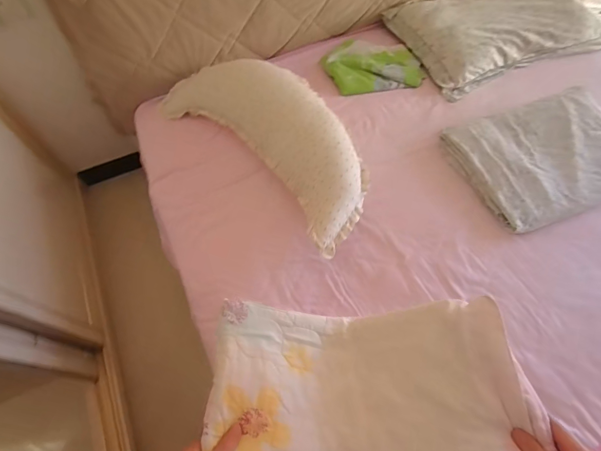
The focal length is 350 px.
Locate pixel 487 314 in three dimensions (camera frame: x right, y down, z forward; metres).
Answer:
(0.268, 0.127, 0.499)

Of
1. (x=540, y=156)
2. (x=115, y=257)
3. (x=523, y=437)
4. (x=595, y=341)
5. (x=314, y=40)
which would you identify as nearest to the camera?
(x=523, y=437)

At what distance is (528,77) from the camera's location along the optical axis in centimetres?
126.1

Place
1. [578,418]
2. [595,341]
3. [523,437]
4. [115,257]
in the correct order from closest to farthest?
[523,437]
[578,418]
[595,341]
[115,257]

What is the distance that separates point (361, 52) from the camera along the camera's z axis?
1.242m

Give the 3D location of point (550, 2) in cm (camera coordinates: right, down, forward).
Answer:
(89.5, -79.5, 127.8)

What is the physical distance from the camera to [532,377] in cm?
79.6

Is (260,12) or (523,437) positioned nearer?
(523,437)

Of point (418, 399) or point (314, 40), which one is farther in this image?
point (314, 40)

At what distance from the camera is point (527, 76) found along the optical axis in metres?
1.265

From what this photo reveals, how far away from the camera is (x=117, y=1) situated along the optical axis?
99.0 cm

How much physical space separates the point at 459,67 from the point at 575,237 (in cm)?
66.5

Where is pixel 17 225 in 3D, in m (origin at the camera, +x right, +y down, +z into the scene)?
(-0.847, 0.002, 1.044)

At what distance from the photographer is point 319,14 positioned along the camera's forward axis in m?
1.273

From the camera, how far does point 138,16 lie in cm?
105.5

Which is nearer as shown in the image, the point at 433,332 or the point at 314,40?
the point at 433,332

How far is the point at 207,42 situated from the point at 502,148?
98.3cm

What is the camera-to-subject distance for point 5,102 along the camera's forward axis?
1.190m

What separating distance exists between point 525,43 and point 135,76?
1345 mm

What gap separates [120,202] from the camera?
62.76 inches

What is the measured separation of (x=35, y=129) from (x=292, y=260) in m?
1.125

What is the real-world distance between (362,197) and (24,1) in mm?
1169

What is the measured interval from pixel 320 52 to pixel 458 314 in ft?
3.722
